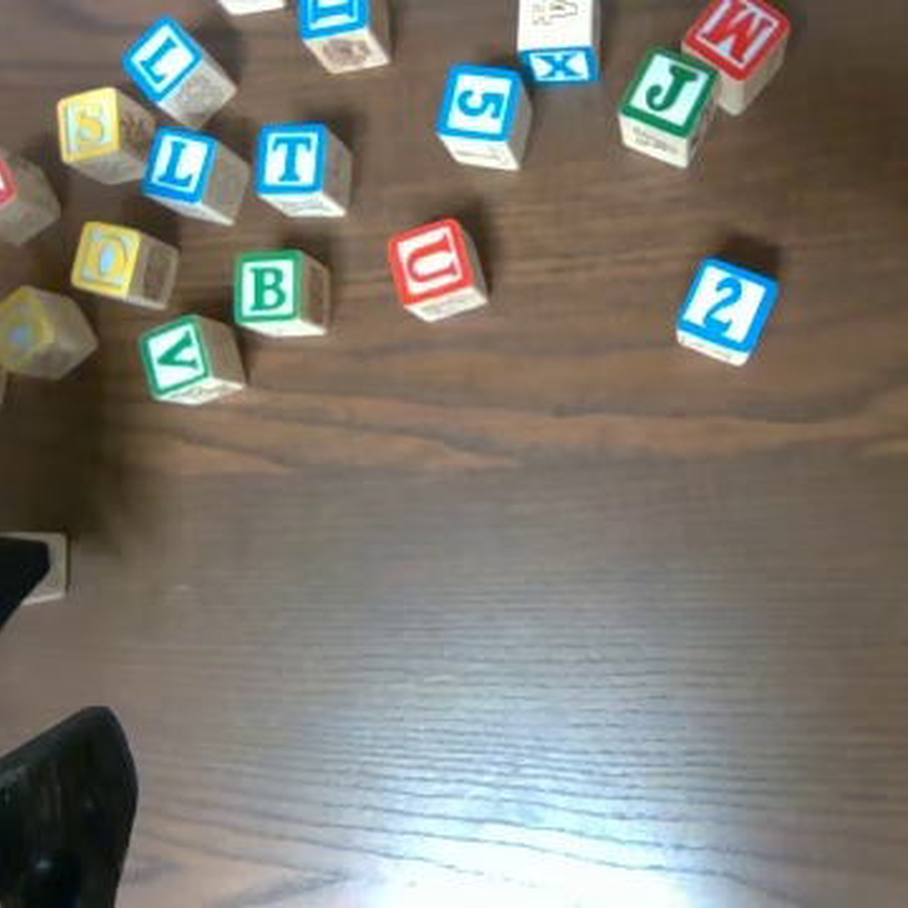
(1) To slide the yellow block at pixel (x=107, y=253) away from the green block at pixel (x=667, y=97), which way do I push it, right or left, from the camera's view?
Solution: left
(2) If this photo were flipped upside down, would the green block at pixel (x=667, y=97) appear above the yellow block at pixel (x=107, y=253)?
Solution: no
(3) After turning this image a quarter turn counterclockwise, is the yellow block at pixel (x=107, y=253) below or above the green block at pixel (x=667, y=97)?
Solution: below
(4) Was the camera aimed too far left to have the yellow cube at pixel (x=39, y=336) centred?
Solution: no
